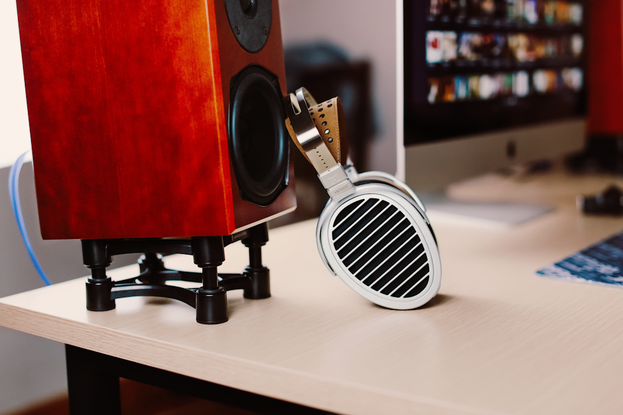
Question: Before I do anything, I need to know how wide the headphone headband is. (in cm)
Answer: Around 4.7 cm

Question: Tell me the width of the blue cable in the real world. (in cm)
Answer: Around 0.8 cm

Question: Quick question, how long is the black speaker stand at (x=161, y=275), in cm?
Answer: Around 16.5 cm

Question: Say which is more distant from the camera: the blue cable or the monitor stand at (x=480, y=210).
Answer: The monitor stand

